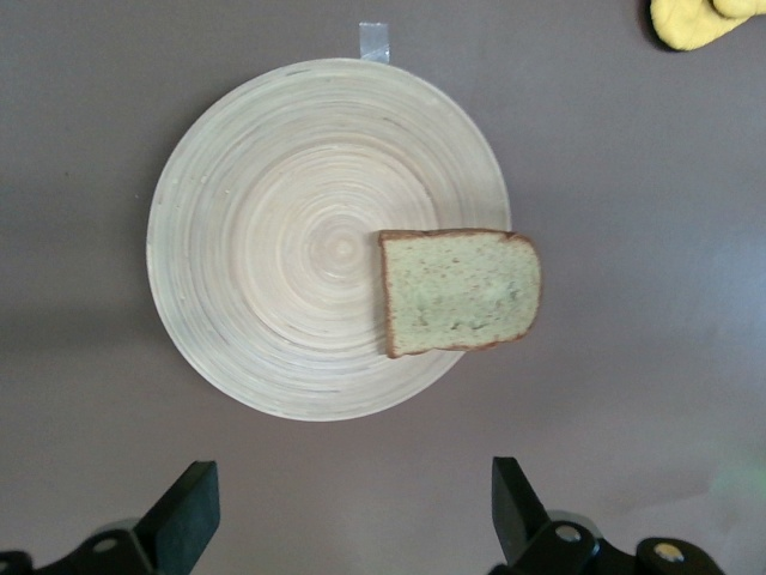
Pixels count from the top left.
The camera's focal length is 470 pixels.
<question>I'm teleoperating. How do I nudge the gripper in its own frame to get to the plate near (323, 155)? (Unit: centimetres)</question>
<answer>left 4.0, up 15.3 and forward 22.0</answer>
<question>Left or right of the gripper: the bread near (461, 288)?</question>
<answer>right</answer>
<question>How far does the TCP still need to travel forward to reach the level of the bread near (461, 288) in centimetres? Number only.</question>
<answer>24.9</answer>
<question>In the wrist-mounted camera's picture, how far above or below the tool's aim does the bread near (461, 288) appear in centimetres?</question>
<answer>up 4.5</answer>
